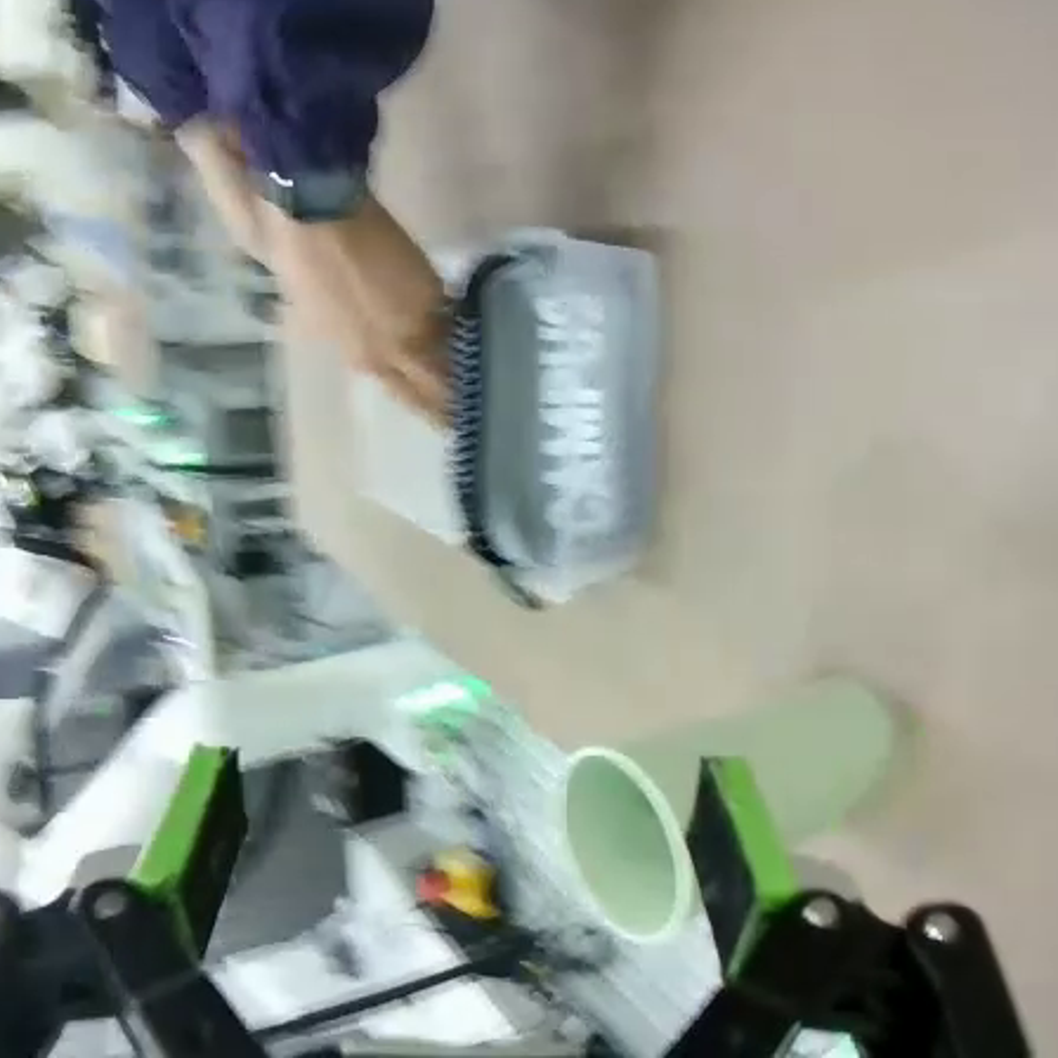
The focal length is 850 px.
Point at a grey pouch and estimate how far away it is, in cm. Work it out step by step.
Location: (553, 315)
Edge pixels: (556, 237), (556, 598)
Size in pixels = 598 - 237 = 361 px
True size ~ 20.9 cm
Depth = focal length * true size / size in pixels = 850 * 20.9 / 361 = 49.2 cm
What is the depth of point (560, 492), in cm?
51.1
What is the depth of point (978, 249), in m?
0.292
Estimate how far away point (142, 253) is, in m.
2.042
